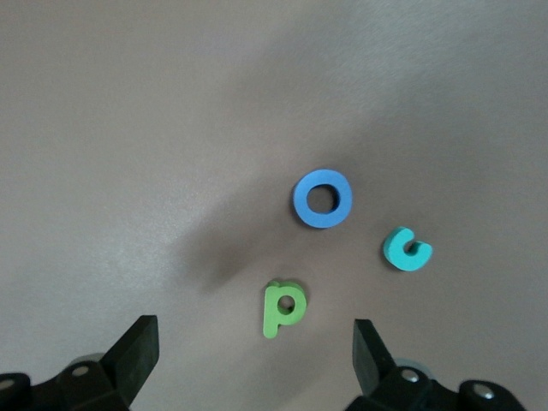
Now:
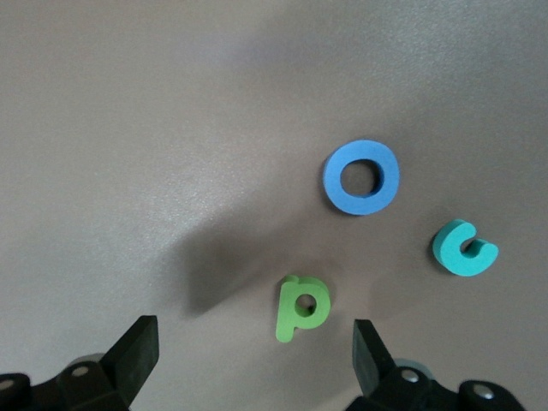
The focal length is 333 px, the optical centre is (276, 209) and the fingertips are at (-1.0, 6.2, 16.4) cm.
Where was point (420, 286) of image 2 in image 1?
[376, 282]
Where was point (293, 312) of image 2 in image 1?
[276, 312]
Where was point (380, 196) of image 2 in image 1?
[339, 212]
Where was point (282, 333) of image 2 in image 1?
[268, 330]
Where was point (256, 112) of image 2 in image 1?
[237, 151]
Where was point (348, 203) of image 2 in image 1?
[314, 219]
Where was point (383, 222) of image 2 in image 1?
[342, 232]
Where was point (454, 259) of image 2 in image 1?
[399, 257]
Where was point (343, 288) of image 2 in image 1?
[316, 289]
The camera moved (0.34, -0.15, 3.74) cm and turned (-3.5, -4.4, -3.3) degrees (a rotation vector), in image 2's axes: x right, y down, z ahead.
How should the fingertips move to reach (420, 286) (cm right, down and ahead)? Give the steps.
Match in image 1: (376, 282)
Lens distortion: small
Without the rotation = (376, 282) rotated by (3.5, 4.4, 3.3) degrees = (399, 269)
Shift in x = 399 - 420 = -21 px
Pixels from centre = 399 - 276 = 123 px
Depth = (focal length × move right - pixels from centre × move ahead) / shift = (333 × 0.34 - 123 × 3.74) / (-21) = (113.22 - 460.02) / (-21) = -346.8 / (-21) = 16.5 cm
Right of the camera = (x - centre x) × depth / focal length = (420 - 276) × 16.5 / 333 = 7.1 cm
Down from the camera = (y - centre y) × depth / focal length = (286 - 209) × 16.5 / 333 = 3.8 cm
From the fingertips = (right, down, depth) - fingertips = (7.1, 3.8, 16.5) - (-1.0, 6.2, 16.4) = (8.1, -2.4, 0.1) cm
Between the fingers? no
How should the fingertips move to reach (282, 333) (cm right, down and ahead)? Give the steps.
Match in image 1: (268, 330)
Lens distortion: small
Without the rotation = (268, 330) rotated by (3.5, 4.4, 3.3) degrees = (287, 308)
Shift in y = 308 - 333 = -25 px
Pixels from centre = 308 - 209 = 99 px
Depth = (focal length × move down - pixels from centre × move ahead) / shift = (333 × (-0.15) - 99 × 3.74) / (-25) = (-49.95 - 370.26) / (-25) = -420.21 / (-25) = 16.8 cm
Right of the camera = (x - centre x) × depth / focal length = (282 - 276) × 16.8 / 333 = 0.3 cm
Down from the camera = (y - centre y) × depth / focal length = (333 - 209) × 16.8 / 333 = 6.3 cm
From the fingertips = (right, down, depth) - fingertips = (0.3, 6.3, 16.8) - (-1.0, 6.2, 16.4) = (1.3, 0.1, 0.4) cm
Between the fingers? yes
